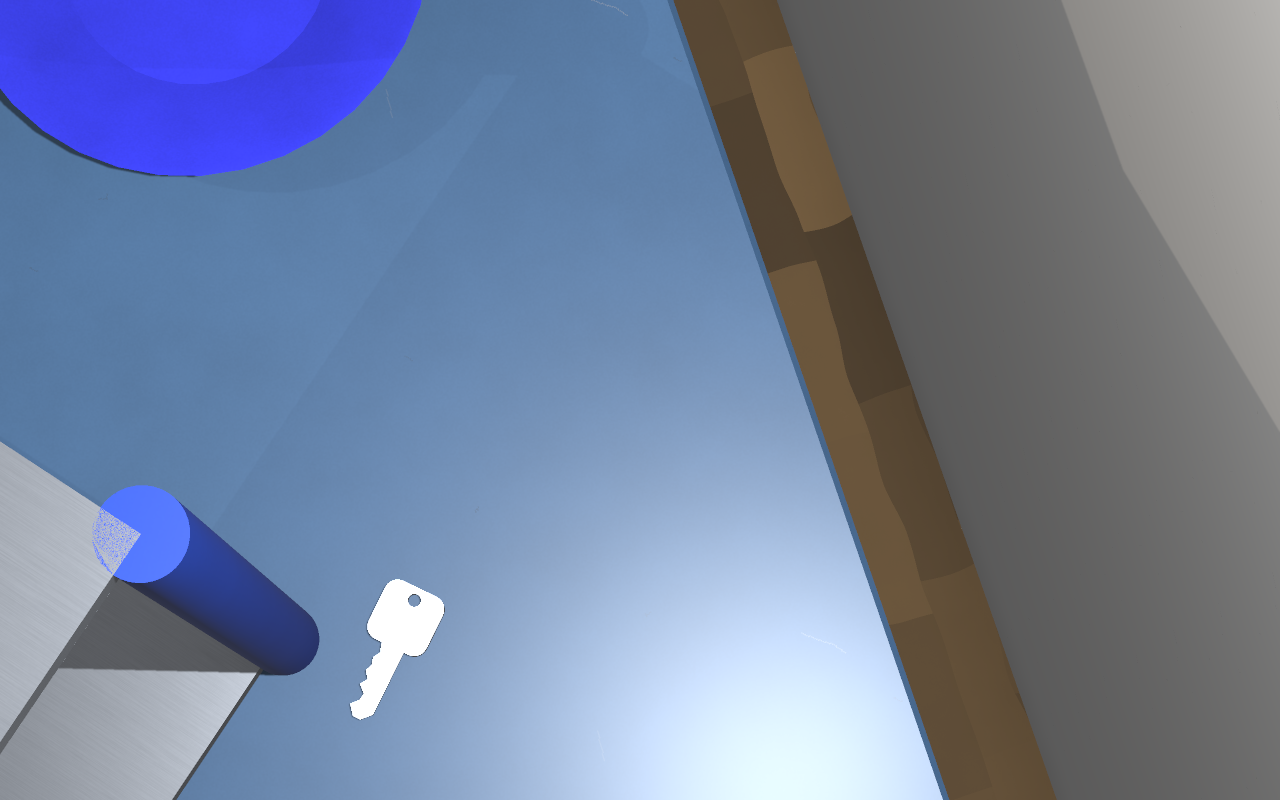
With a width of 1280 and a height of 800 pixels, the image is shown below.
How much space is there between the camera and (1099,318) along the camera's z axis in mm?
1281

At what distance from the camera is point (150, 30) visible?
1.05m

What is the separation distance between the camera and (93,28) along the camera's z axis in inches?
41.35

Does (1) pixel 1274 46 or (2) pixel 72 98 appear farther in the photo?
(2) pixel 72 98

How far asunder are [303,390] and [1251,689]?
15.43 inches

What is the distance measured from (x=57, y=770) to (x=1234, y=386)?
15.47 inches

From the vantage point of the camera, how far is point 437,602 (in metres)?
1.02

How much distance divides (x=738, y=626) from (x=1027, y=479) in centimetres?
59.7

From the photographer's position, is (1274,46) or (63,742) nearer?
(1274,46)

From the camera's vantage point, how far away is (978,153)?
1.43 metres

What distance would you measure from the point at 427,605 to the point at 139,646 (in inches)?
3.46

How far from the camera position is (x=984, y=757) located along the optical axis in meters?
1.89

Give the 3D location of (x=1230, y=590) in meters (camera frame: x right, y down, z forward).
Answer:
(0.211, 0.068, 1.202)

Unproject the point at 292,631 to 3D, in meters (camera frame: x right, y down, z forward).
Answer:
(-0.099, 0.066, 0.956)

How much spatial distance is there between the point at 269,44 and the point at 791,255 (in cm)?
90.8

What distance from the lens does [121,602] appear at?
1.02 metres

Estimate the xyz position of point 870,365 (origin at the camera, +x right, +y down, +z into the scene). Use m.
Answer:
(0.132, -0.020, 1.924)

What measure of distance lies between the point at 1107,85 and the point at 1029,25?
0.347 ft

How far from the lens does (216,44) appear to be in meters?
1.05

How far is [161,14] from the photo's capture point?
1051 millimetres
